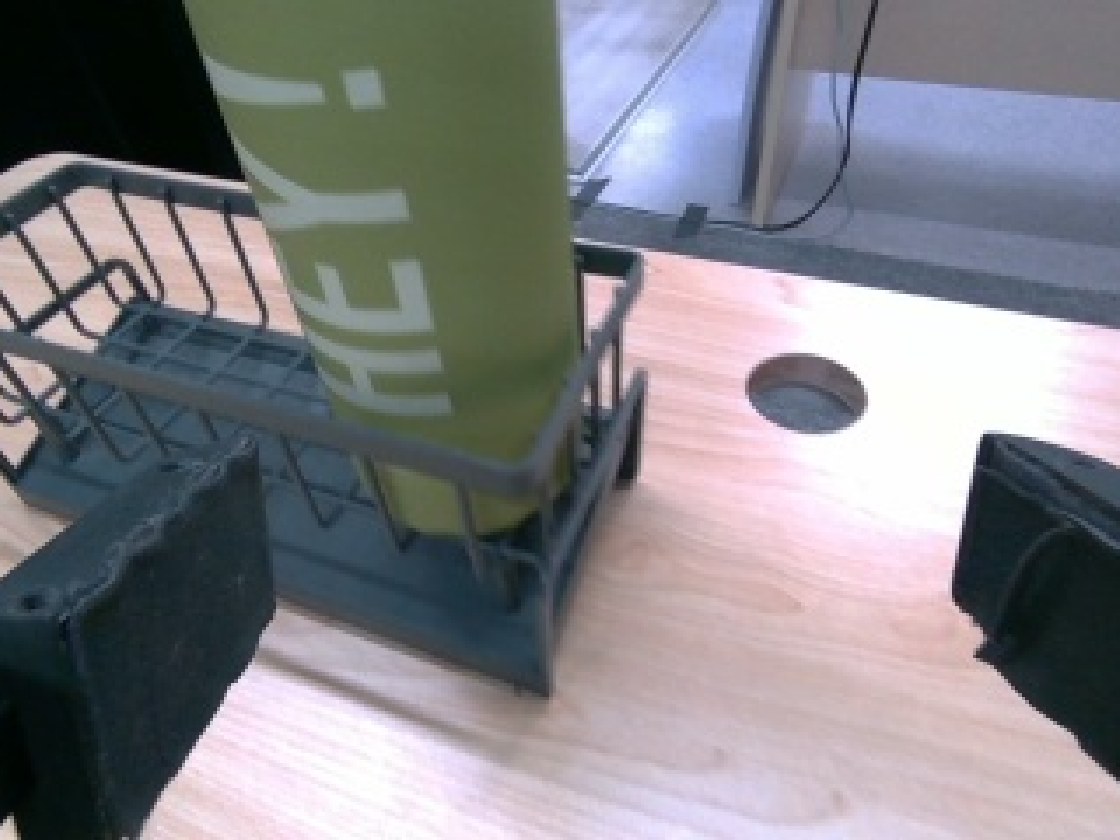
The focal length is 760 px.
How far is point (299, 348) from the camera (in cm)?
29.6
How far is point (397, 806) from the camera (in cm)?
21.5
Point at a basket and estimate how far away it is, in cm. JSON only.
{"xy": [169, 334], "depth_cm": 31.2}
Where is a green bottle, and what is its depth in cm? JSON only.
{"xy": [393, 106], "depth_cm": 13.2}
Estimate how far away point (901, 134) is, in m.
1.91
